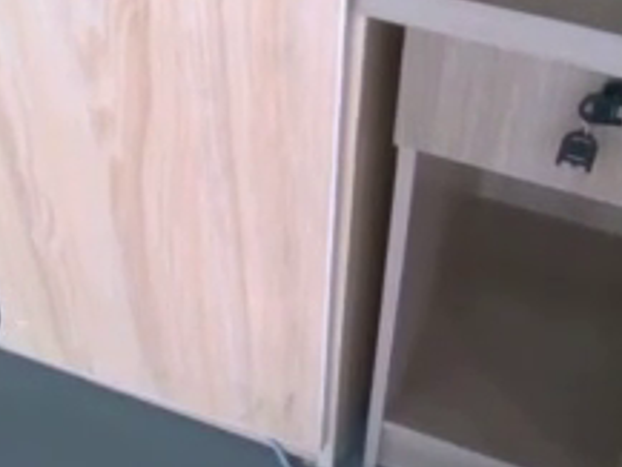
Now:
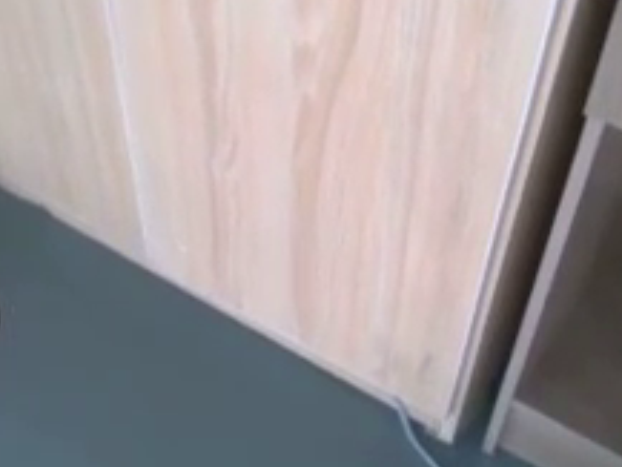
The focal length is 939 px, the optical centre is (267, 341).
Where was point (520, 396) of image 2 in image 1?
[389, 417]
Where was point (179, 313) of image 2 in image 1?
[34, 385]
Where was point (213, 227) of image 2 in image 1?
[49, 298]
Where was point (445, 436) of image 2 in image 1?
[324, 466]
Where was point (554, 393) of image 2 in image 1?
[421, 408]
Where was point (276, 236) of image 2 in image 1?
[115, 299]
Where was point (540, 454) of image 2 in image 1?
out of view
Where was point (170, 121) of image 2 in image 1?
out of view
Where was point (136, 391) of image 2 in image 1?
out of view
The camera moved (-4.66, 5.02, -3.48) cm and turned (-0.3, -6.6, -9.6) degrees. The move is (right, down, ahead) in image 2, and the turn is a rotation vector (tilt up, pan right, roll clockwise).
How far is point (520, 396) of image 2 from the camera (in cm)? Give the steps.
Same point in image 1: (389, 417)
Lens distortion: small
With the camera's turn undone = (389, 417) rotated by (0.3, 6.6, 9.6) degrees = (486, 442)
Disparity in y = 442 - 396 = 46 px
Pixels from centre = 442 - 341 = 101 px
Depth = (focal length * move down - pixels from centre * move ahead) / disparity = (939 * 5.02 - 101 * (-3.48)) / 46 = (4713.78 - (-351.48)) / 46 = 5065.26 / 46 = 110.1 cm
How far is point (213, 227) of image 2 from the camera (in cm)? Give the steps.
Same point in image 1: (49, 298)
Lens distortion: small
With the camera's turn undone = (49, 298) rotated by (0.3, 6.6, 9.6) degrees = (170, 268)
Disparity in x = 170 - 213 = -43 px
Pixels from centre = 170 - 267 = -97 px
Depth = (focal length * move right - pixels from centre * move ahead) / disparity = (939 * (-4.66) - (-97) * (-3.48)) / (-43) = (-4375.74 - 337.56) / (-43) = -4713.3 / (-43) = 109.6 cm
